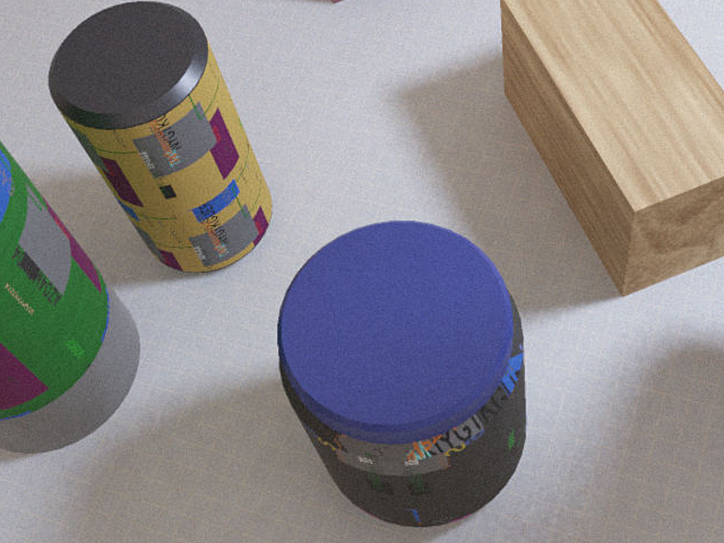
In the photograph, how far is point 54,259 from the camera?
0.40 meters

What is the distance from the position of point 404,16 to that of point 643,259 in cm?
20.9

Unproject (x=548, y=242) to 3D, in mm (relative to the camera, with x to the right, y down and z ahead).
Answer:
(87, -14, 480)

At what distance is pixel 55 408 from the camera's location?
43.8cm

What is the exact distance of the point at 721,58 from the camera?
51.7 centimetres

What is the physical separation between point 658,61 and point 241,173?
187 millimetres

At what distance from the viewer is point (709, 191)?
0.41 metres

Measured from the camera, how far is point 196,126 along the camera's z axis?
16.34 inches

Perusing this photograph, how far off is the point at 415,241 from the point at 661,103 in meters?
0.13

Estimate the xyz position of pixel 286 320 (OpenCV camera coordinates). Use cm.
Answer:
(-2.6, 1.7, 35.8)

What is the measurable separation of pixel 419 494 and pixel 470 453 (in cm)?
3.3

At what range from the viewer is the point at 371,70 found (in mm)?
547

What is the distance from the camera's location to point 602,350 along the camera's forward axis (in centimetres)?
44.9

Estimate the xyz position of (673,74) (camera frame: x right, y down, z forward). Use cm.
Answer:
(13.1, -8.3, 42.8)

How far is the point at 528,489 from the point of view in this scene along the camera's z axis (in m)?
0.42

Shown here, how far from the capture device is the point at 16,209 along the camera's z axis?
0.37m

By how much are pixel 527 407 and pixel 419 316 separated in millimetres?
113

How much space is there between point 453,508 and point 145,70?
0.21 meters
